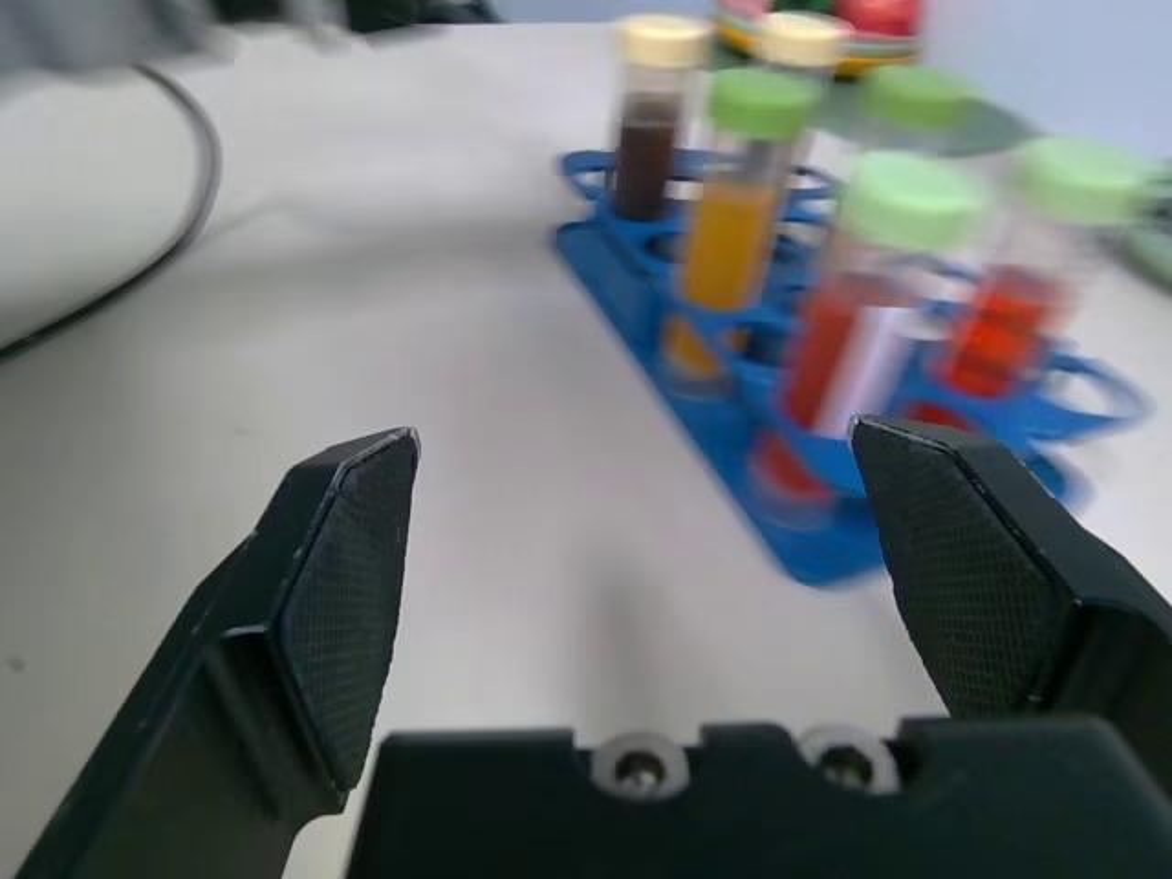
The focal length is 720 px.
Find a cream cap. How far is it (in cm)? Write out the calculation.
Position in the image: (656, 41)
Endpoints: (621, 41), (709, 41)
Span in the image = 709 − 621 = 88 px
Real span ≈ 3.6 cm
Depth = focal length × real span ÷ span in the image = 720 × 3.6 ÷ 88 = 29.5 cm
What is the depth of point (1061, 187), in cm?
19.8
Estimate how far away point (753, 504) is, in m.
0.24
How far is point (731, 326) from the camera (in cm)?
25.9
